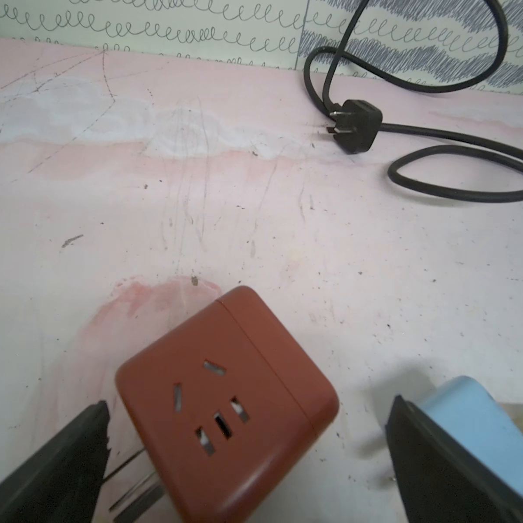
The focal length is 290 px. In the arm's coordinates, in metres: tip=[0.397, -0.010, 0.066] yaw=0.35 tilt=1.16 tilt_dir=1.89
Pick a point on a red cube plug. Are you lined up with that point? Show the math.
Red cube plug: at (227, 407)
Going straight down, the gripper lands at: (250, 420)
Offset right in the picture: about -0.008 m
Offset up in the picture: about 0.002 m
Picture right, in the arm's axes = (cos(yaw), sin(yaw)) = (cos(0.35), sin(0.35)) = (0.939, 0.343)
Picture up, in the arm's axes = (-sin(yaw), cos(yaw)) = (-0.343, 0.939)
Move = offset right * picture right + offset up * picture up = -0.008 * (0.939, 0.343) + 0.002 * (-0.343, 0.939) = (-0.008, -0.001) m
Target = tip + move = (0.397, -0.010) + (-0.008, -0.001) = (0.389, -0.011) m
Length of the move = sqrt((-0.008)^2 + (-0.001)^2) = 0.008 m
Lined up (within 0.02 m)? 0.008 < 0.02, so yes
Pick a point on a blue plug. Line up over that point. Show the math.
Blue plug: at (480, 434)
Going straight down, the gripper lands at: (250, 420)
Offset right in the picture: about 0.098 m
Offset up in the picture: about 0.001 m
Picture right, in the arm's axes = (cos(yaw), sin(yaw)) = (cos(0.35), sin(0.35)) = (0.939, 0.343)
Picture up, in the arm's axes = (-sin(yaw), cos(yaw)) = (-0.343, 0.939)
Move = offset right * picture right + offset up * picture up = 0.098 * (0.939, 0.343) + 0.001 * (-0.343, 0.939) = (0.092, 0.035) m
Target = tip + move = (0.397, -0.010) + (0.092, 0.035) = (0.489, 0.025) m
Length of the move = sqrt(0.092^2 + 0.035^2) = 0.098 m
Lined up to begin with (within 0.02 m)? 0.098 >= 0.02, so no
